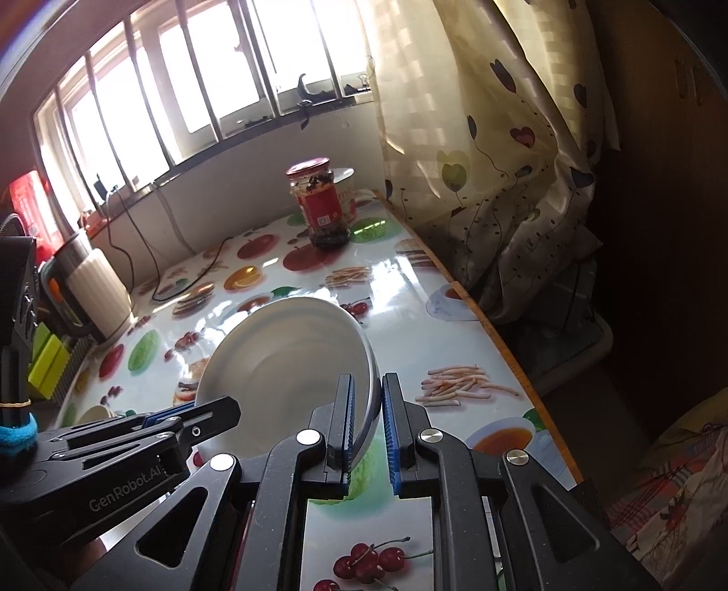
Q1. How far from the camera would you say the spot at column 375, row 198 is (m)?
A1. 0.549 m.

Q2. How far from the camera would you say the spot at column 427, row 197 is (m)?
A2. 0.482 m.

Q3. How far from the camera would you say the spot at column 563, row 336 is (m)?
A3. 0.539 m.

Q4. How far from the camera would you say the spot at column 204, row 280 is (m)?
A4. 0.471 m.

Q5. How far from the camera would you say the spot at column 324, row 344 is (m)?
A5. 0.152 m.

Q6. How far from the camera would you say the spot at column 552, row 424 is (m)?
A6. 0.164 m.

